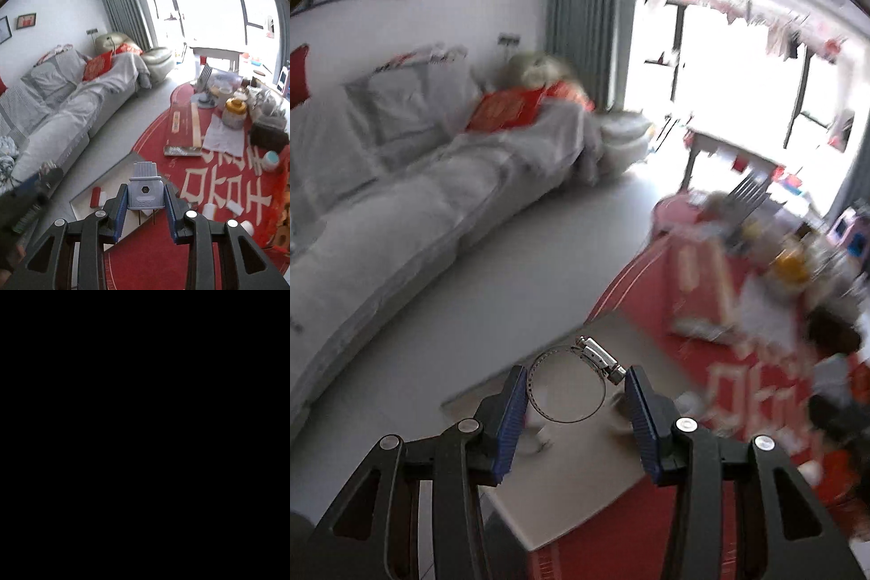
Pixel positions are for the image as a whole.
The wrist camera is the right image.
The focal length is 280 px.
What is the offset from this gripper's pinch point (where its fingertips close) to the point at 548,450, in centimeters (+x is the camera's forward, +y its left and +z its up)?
(15.1, 3.5, -14.6)

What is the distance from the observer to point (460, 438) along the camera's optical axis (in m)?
0.07

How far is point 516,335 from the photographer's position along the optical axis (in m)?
0.92

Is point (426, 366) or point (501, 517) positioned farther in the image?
point (426, 366)

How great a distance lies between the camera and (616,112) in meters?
1.86

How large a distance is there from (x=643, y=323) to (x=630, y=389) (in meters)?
0.34

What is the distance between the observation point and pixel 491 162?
901 mm

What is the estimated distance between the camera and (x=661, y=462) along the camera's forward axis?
64 millimetres

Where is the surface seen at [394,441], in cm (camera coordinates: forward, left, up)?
(6.0, 5.7, -4.5)

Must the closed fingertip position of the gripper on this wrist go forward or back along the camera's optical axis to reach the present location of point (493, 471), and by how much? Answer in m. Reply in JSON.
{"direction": "back", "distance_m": 0.067}

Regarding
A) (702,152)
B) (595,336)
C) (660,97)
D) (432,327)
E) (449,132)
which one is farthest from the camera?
(660,97)

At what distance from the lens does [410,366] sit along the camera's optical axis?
77.7 centimetres

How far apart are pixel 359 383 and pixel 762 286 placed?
4.058 feet

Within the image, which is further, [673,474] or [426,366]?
[426,366]

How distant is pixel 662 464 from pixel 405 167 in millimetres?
1309

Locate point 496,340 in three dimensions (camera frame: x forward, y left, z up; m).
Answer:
(0.898, 0.286, -0.170)

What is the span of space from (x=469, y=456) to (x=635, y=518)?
0.28 m

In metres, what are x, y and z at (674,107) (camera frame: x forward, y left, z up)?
(2.922, -1.265, 2.461)

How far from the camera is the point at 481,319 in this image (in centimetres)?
95.2

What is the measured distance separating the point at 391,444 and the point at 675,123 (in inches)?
142.50

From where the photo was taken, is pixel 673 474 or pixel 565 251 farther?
pixel 565 251

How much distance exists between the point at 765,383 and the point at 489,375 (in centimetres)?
75.3

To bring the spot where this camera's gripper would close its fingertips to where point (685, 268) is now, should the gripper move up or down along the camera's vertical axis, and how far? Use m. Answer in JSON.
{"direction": "up", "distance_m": 0.086}

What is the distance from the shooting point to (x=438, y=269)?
861 millimetres

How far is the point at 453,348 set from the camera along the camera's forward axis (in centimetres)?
85.1

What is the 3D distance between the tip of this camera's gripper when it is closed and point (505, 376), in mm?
225

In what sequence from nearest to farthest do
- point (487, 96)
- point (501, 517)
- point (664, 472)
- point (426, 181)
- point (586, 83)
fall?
point (664, 472)
point (501, 517)
point (426, 181)
point (487, 96)
point (586, 83)
